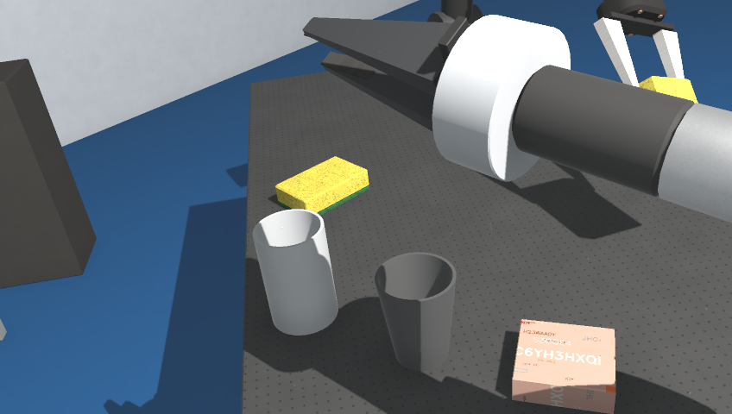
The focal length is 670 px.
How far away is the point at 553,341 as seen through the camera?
0.593m

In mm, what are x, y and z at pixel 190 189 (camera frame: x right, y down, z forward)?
(-603, -61, 2296)

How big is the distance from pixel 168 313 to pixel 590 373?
1.358 meters

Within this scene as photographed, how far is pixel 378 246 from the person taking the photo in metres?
0.798

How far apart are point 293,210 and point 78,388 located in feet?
3.594

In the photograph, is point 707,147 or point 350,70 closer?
point 707,147

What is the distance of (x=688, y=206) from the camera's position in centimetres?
30.7

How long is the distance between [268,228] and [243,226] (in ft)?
4.583

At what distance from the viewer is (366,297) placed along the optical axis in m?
0.716

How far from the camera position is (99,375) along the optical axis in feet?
5.068

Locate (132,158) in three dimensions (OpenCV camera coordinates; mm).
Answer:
(-898, -188, 2571)

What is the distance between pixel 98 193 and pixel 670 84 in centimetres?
209.3

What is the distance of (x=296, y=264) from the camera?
2.073 ft

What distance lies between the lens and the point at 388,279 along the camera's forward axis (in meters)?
0.617

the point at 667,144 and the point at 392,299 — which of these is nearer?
the point at 667,144

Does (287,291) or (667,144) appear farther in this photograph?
(287,291)

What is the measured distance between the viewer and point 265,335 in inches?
26.83

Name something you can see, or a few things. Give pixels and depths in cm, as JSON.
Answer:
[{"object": "mug", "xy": [296, 271], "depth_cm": 63.6}, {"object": "sponge", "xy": [323, 186], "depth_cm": 87.4}, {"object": "box", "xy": [565, 366], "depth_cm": 56.6}, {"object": "cup", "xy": [418, 318], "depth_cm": 57.2}]
